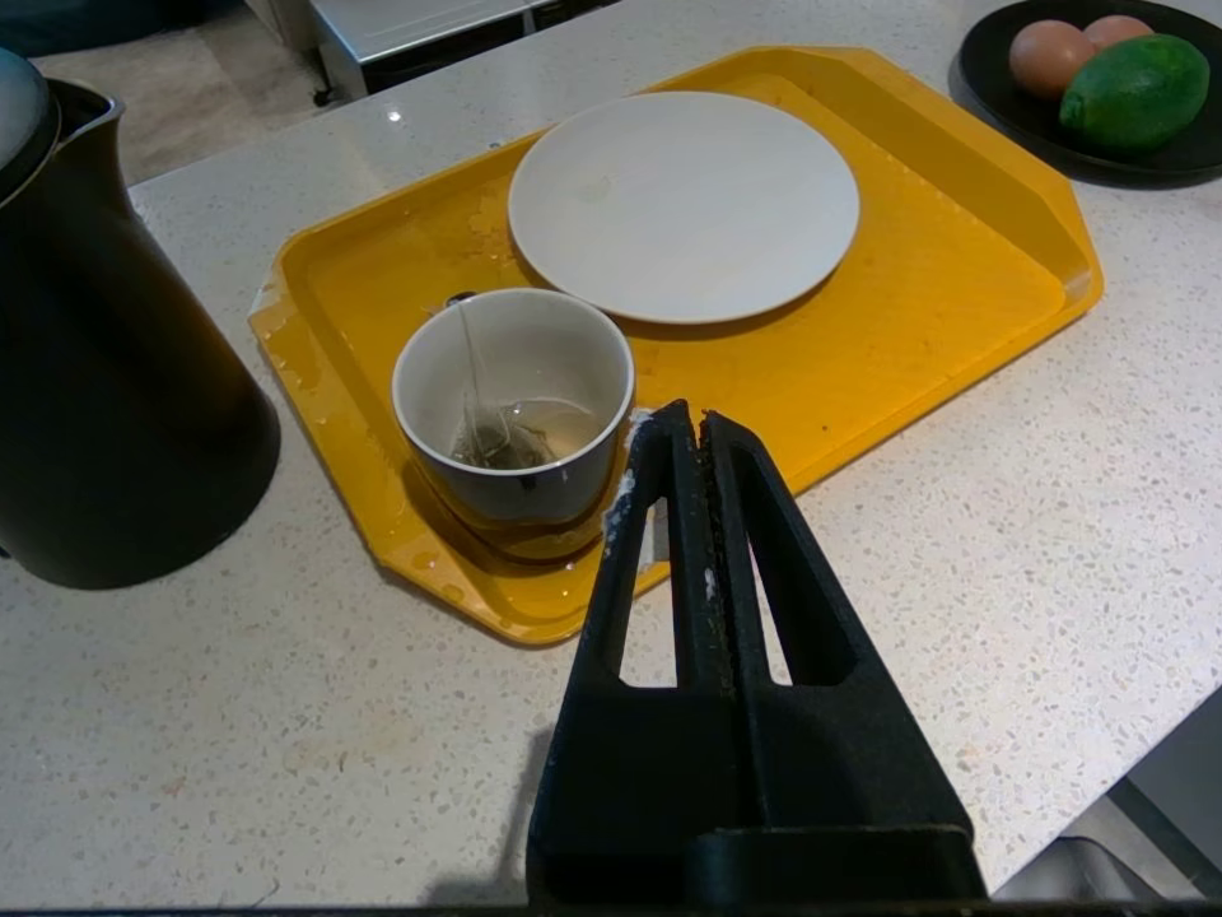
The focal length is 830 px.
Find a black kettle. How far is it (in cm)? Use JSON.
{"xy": [21, 371], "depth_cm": 28.1}
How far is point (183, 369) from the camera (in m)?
0.340
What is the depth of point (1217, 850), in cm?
84.8
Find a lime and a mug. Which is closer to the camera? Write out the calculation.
Lime: at (1134, 93), depth ≈ 48.0 cm
Mug: at (512, 381), depth ≈ 35.6 cm
Depths: 35.6 < 48.0
Closer: mug
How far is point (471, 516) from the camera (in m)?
0.322
